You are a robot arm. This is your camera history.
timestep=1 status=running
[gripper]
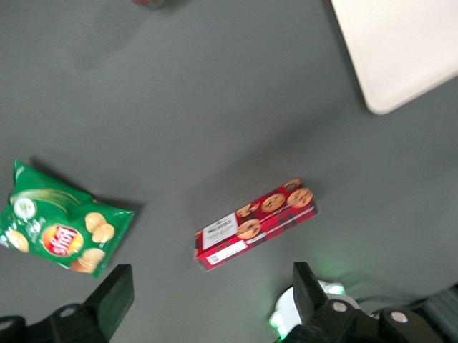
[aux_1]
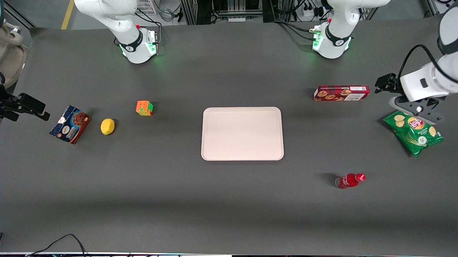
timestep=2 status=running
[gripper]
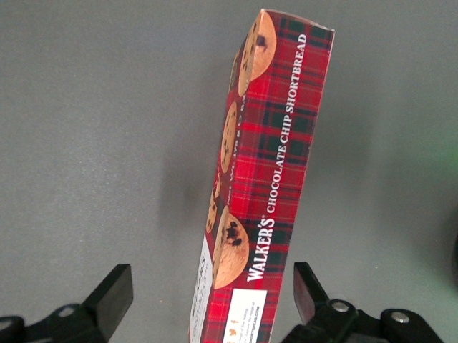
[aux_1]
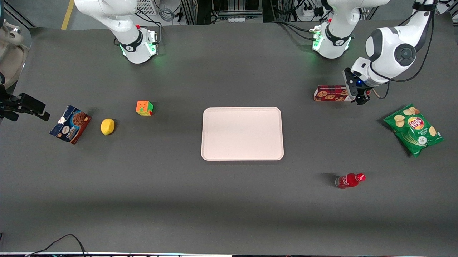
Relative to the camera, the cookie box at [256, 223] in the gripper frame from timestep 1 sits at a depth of 488 mm.
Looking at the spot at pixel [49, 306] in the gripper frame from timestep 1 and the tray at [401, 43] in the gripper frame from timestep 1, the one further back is the spot at pixel [49, 306] in the gripper frame from timestep 1.
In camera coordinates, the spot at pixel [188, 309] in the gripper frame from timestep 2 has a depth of 235 mm.
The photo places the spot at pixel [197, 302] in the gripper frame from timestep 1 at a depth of 643 mm.
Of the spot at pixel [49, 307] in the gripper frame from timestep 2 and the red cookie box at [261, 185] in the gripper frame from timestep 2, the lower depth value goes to the red cookie box at [261, 185] in the gripper frame from timestep 2.
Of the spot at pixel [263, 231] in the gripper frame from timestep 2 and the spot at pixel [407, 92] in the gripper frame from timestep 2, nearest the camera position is the spot at pixel [263, 231] in the gripper frame from timestep 2.
